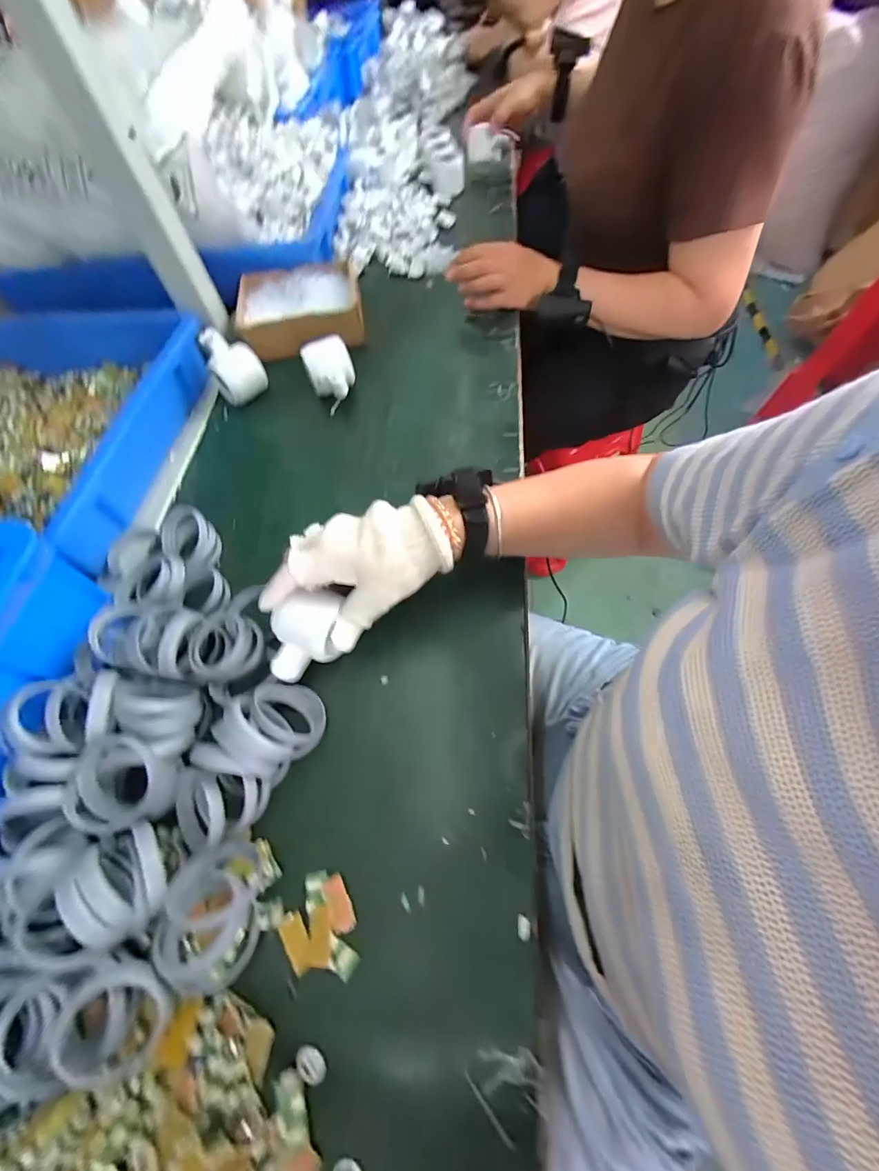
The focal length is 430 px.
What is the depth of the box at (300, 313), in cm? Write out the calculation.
Opposite edges: (234, 313), (363, 312)
Physical span ≈ 18.7 cm
Span in the image = √((363 − 234)² + (313 − 312)²) = 129 px
Depth = focal length × physical span ÷ span in the image = 430 × 18.7 ÷ 129 = 62.3 cm
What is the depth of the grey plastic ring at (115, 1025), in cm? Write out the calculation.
Opposite edges: (55, 1077), (158, 980)
Physical span ≈ 8.7 cm
Span in the image = √((158 − 55)² + (1077 − 980)²) = 141 px
Depth = focal length × physical span ÷ span in the image = 430 × 8.7 ÷ 141 = 26.5 cm
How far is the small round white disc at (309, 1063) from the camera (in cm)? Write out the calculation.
Opposite edges: (310, 1045), (310, 1087)
Physical span ≈ 2.6 cm
Span in the image = 1087 − 1045 = 42 px
Depth = focal length × physical span ÷ span in the image = 430 × 2.6 ÷ 42 = 26.6 cm
